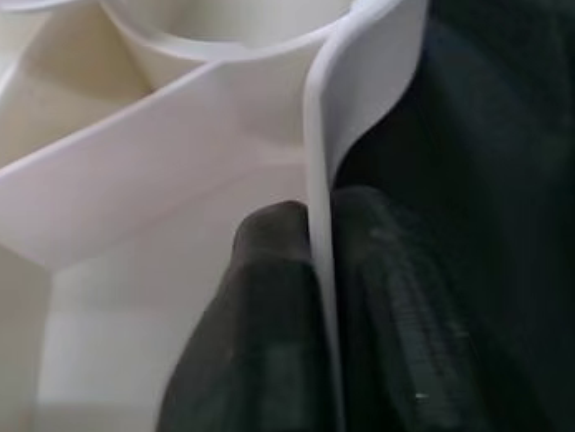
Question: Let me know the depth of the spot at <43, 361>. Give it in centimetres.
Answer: Along the camera's viewing axis, the spot at <43, 361> is 13.2 cm out.

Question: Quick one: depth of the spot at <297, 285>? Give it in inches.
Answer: The spot at <297, 285> sits 2.7 in from the camera.

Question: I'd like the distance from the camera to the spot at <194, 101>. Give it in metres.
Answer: Seen from the camera, the spot at <194, 101> lies at a depth of 0.102 m.

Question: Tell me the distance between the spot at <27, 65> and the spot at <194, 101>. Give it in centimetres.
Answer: In the real scene, the spot at <27, 65> and the spot at <194, 101> are separated by 4.3 cm, point to point.

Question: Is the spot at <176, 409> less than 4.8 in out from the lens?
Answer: yes

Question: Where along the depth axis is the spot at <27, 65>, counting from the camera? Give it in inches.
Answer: The spot at <27, 65> sits 4.9 in from the camera.

